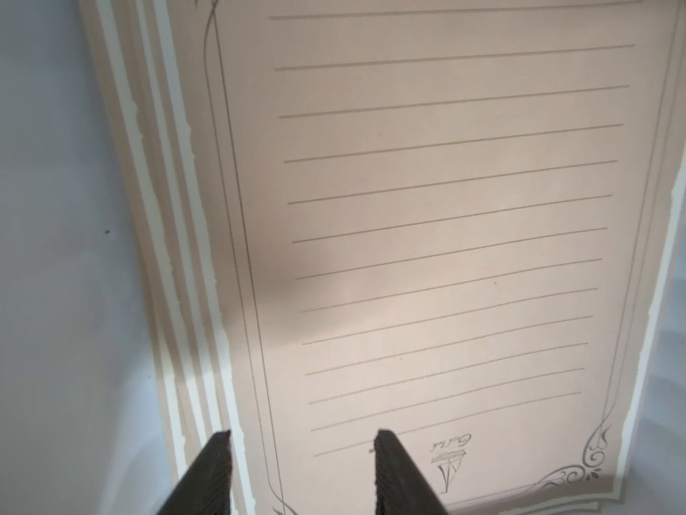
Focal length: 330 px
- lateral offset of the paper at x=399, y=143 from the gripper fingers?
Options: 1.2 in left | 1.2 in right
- 1.2 in right
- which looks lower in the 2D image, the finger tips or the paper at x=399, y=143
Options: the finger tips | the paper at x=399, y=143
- the finger tips
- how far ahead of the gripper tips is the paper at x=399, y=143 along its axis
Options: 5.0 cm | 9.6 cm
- 5.0 cm
